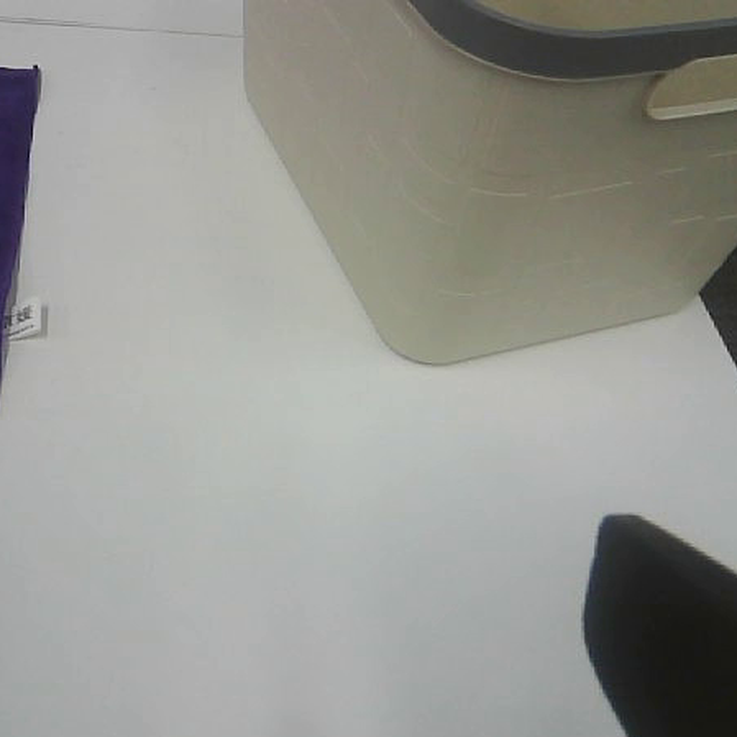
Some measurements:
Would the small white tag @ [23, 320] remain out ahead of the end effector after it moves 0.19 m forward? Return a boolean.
True
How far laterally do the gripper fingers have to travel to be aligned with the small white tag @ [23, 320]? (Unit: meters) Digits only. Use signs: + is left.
0.133
